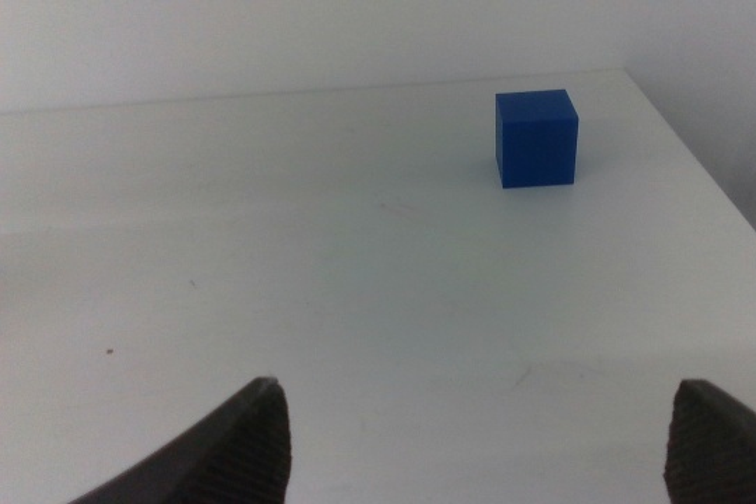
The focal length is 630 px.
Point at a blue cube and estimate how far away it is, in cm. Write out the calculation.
Position in the image: (535, 112)
Endpoints: (536, 91), (536, 185)
Size in the image = 185 - 91 = 94 px
Physical size: about 6.8 cm
Depth = focal length * physical size / size in the image = 630 * 6.8 / 94 = 45.6 cm
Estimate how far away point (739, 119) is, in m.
0.658
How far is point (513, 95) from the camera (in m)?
0.457
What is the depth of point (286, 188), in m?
0.470
